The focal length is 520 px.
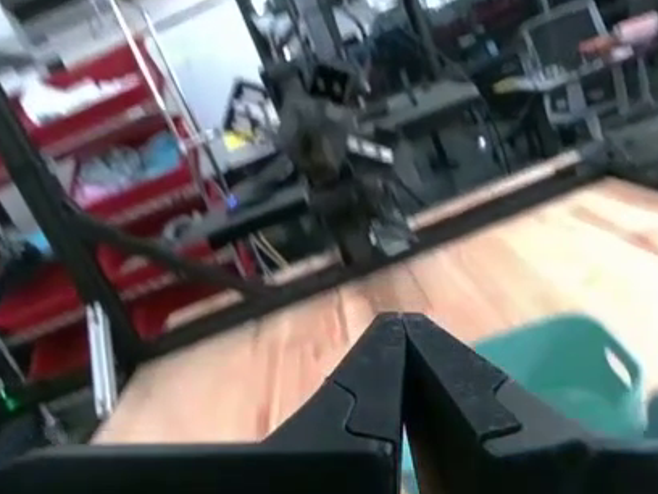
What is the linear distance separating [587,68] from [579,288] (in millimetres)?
2667

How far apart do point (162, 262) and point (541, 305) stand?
49.2 centimetres

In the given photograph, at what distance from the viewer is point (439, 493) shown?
76 mm

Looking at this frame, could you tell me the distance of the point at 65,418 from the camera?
2.482ft

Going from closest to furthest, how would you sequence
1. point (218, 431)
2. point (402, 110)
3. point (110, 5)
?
point (218, 431) → point (402, 110) → point (110, 5)

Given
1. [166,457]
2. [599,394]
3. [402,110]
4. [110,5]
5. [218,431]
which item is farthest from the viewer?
[110,5]

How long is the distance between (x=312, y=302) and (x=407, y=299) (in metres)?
0.163

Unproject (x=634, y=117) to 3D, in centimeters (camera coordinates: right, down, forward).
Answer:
(173.3, -73.7, 286.9)

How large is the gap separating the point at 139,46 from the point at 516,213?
7.567ft

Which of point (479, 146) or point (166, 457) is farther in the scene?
point (479, 146)

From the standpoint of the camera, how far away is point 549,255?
576mm

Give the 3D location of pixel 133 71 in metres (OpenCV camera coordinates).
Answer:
(-0.914, -0.820, 2.495)

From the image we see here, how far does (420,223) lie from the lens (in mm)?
813

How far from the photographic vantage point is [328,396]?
0.227 feet

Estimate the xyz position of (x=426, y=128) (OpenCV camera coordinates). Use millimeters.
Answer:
(223, -270, 1184)

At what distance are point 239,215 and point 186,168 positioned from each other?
1.155 m

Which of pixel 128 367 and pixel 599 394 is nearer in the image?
pixel 599 394

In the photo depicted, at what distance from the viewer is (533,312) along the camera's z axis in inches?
19.06

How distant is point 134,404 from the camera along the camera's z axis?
0.656 meters

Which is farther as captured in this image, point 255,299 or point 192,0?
point 192,0

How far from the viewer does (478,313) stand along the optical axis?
52.2 centimetres

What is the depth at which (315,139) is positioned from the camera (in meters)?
0.510

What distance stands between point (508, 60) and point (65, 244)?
10.681 feet
